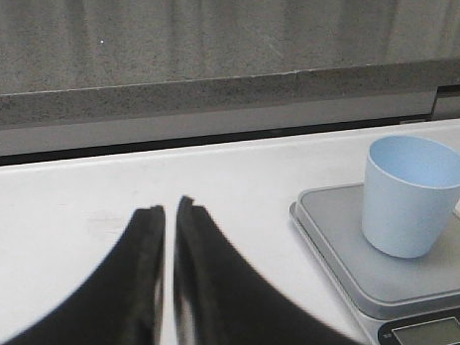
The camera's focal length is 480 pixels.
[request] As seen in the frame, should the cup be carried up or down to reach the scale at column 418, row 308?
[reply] down
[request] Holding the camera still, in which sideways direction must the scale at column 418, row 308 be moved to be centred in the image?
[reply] left
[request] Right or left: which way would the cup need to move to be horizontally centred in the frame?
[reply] left
